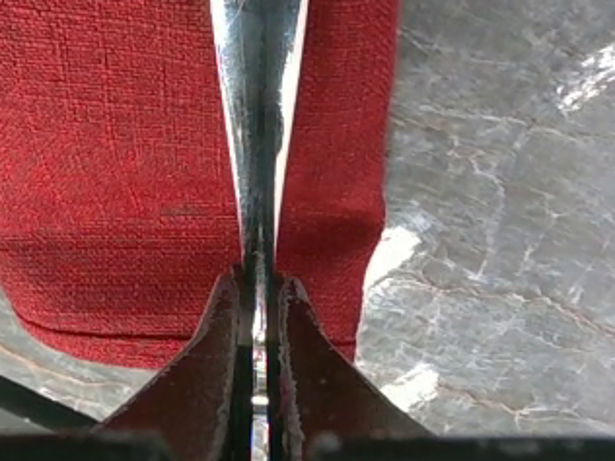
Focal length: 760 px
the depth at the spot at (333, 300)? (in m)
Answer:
0.164 m
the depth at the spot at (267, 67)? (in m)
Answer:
0.109 m
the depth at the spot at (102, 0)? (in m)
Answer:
0.117 m
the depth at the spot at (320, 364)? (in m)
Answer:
0.098 m
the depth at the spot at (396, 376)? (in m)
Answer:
0.236 m
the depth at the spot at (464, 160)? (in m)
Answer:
0.170 m
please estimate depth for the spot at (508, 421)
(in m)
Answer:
0.246 m
